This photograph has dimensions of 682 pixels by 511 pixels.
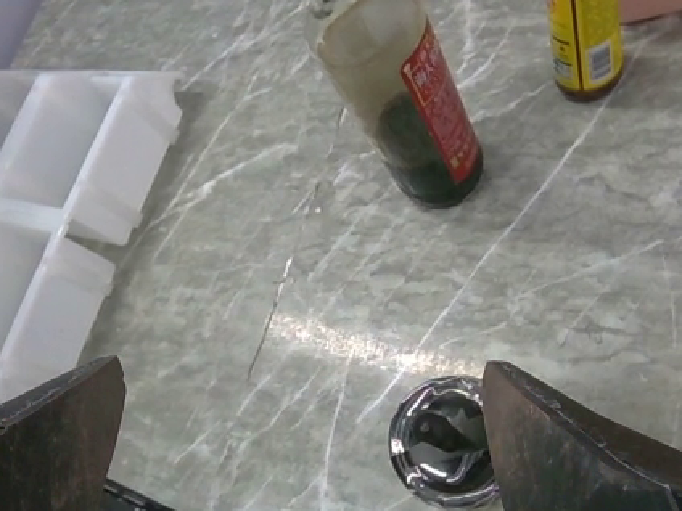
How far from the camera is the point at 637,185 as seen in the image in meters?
0.42

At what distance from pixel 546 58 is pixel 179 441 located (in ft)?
1.32

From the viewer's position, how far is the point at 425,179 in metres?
0.43

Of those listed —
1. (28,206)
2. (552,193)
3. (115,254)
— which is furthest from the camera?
(115,254)

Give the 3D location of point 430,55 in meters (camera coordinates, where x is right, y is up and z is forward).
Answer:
(0.048, 0.107, 0.349)

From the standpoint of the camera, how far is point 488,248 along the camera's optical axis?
1.445ft

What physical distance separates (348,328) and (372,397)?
5.5cm

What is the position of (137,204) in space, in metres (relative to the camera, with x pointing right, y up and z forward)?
(-0.189, 0.047, 0.585)

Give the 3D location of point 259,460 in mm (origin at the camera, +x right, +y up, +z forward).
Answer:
(-59, -148, 447)

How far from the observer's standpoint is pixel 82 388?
0.12 m

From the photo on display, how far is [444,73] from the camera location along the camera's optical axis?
1.222 feet

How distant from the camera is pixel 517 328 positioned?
0.41 meters

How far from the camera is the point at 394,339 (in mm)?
441

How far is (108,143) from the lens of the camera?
0.54 metres

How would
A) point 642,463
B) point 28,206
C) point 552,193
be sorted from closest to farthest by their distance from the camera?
1. point 642,463
2. point 552,193
3. point 28,206

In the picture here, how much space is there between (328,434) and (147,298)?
0.22m

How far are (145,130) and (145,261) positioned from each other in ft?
0.39

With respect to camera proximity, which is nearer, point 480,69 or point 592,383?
point 592,383

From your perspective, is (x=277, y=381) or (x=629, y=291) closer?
(x=629, y=291)

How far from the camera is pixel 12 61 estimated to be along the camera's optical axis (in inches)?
31.53

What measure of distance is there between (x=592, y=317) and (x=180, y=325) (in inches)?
12.54

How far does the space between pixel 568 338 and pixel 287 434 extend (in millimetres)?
203

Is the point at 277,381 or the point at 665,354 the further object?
the point at 277,381
